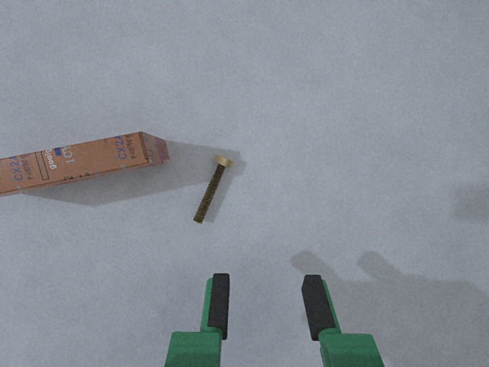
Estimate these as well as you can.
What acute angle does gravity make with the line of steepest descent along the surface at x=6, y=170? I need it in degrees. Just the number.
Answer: 90
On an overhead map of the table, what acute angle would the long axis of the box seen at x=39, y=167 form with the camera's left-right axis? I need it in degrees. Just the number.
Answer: 12
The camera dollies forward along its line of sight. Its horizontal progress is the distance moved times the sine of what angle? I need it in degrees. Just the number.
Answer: 8
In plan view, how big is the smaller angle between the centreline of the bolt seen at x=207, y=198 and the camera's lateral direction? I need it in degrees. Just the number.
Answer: 66
